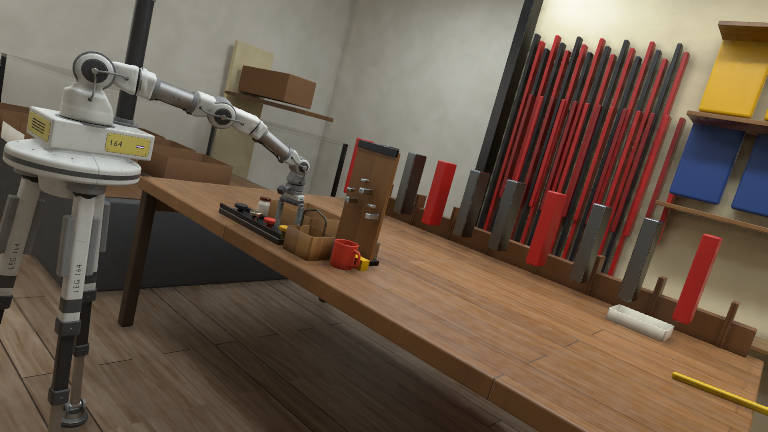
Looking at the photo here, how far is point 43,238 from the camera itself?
2.941m

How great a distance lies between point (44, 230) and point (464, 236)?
2.483 m

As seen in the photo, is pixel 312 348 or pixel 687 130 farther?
pixel 687 130

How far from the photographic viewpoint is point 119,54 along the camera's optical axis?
14.729 ft

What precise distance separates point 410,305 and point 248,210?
919mm

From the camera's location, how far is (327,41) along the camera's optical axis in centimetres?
616.7

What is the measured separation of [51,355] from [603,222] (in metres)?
2.494

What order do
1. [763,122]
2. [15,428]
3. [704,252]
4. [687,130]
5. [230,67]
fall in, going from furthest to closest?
[230,67], [687,130], [763,122], [704,252], [15,428]

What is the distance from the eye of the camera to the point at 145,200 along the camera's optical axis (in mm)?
2389

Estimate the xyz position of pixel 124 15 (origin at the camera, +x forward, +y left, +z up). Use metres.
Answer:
(4.426, 2.339, 1.807)

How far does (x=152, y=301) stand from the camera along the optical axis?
2.874 metres

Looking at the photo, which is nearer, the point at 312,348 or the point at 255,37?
the point at 312,348

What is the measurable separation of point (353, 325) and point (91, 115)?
89.95 inches

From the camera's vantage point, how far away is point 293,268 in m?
1.638

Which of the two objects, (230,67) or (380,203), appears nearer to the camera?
(380,203)

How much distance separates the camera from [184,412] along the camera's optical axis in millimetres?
1974

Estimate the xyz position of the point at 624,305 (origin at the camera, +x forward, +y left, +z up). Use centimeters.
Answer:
(228.3, -111.8, -41.6)

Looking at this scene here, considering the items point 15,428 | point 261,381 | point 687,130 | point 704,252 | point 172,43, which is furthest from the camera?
point 172,43

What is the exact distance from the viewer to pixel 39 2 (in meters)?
3.955

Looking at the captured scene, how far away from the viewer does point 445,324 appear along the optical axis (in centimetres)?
144.4

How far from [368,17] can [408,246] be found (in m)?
4.553

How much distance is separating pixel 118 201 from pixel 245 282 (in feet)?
3.645

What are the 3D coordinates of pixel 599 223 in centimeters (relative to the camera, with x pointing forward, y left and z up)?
(220.0, -96.5, -3.4)
